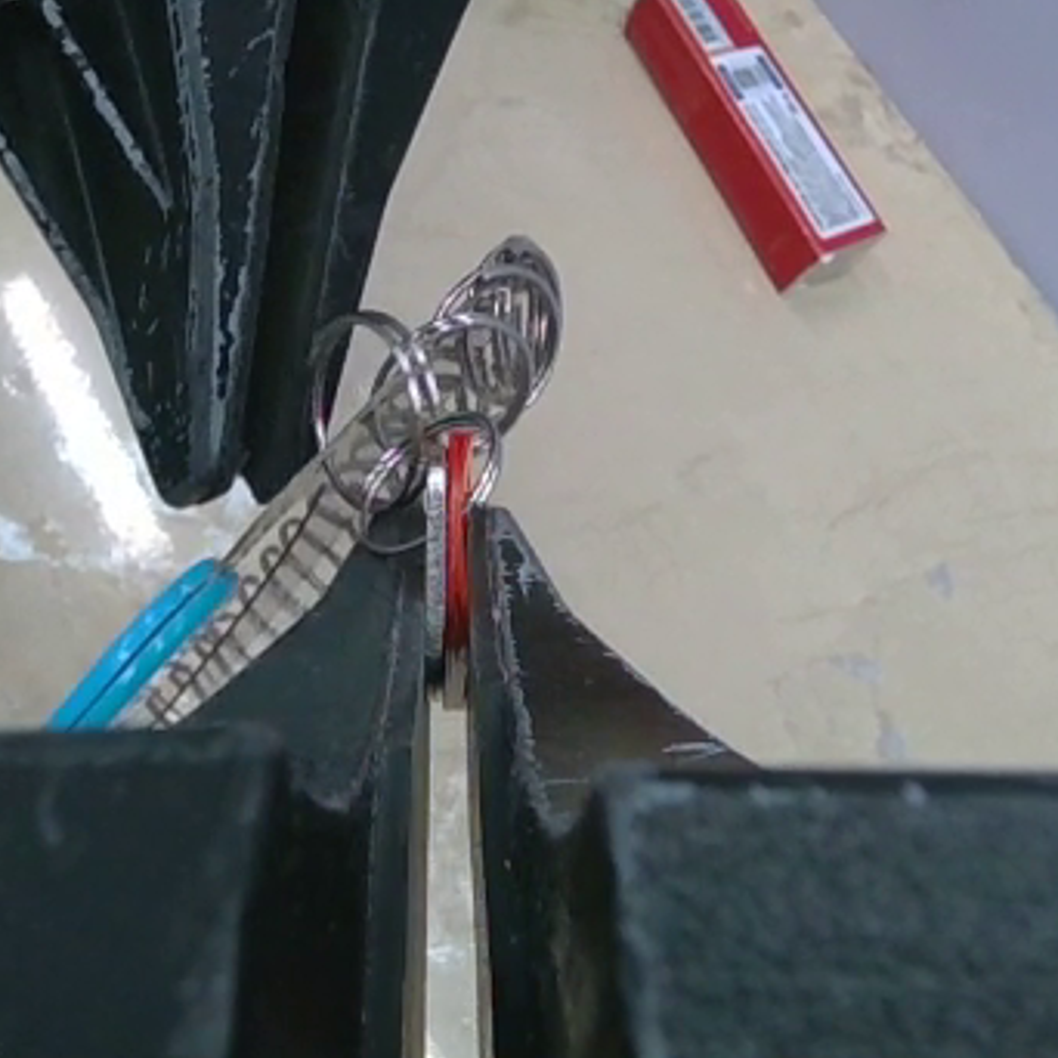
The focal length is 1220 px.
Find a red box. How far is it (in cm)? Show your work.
Location: (802, 215)
Opposite edges: (699, 153), (800, 93)
Span in pixels = √((800 − 699)² + (153 − 93)²) = 117 px
Actual span ≈ 6.3 cm
Depth = focal length × actual span / span in pixels = 1220 × 6.3 / 117 = 65.7 cm
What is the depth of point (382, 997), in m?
0.060
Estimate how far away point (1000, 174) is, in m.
0.700
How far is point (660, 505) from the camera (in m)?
0.584
